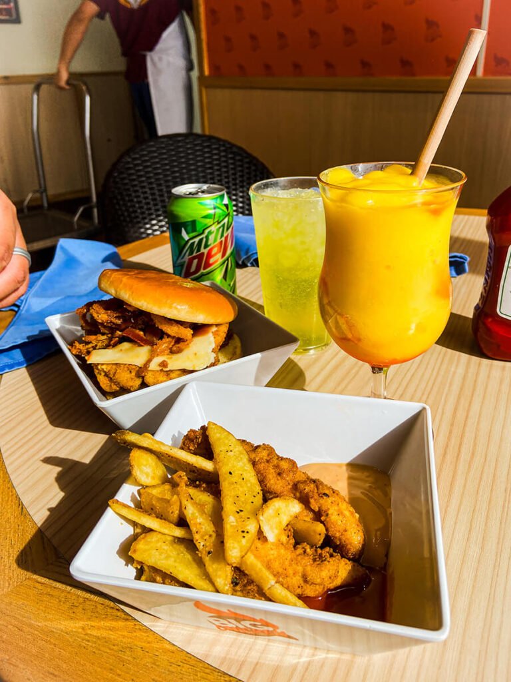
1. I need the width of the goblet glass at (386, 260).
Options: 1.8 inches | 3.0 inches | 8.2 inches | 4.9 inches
3.0 inches
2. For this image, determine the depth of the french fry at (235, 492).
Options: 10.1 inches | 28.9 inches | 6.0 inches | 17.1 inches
17.1 inches
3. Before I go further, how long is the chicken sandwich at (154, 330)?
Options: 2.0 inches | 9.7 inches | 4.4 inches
4.4 inches
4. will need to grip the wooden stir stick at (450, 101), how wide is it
0.3 inches
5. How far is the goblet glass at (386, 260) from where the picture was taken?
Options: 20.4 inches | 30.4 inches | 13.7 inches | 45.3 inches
20.4 inches
